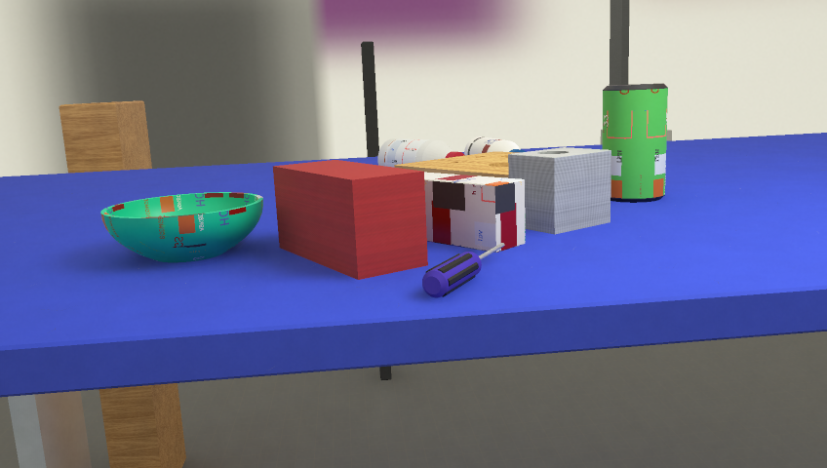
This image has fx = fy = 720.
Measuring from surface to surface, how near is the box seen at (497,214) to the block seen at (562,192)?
4.5cm
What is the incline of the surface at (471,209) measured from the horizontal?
90 degrees
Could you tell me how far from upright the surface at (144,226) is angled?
10 degrees
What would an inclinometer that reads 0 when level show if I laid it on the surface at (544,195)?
90 degrees
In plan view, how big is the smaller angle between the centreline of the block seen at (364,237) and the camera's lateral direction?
57 degrees
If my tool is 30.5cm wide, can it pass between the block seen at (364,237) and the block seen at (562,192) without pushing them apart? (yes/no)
No
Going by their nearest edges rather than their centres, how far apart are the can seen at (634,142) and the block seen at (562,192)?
9.1cm
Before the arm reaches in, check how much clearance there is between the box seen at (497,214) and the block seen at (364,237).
3.7cm
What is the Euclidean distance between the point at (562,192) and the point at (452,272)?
20.3cm
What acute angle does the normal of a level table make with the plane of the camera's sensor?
12 degrees
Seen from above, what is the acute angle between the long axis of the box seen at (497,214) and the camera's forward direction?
45 degrees
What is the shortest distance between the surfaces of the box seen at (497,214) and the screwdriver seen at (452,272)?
1.2cm
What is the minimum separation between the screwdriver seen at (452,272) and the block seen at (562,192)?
8.9cm
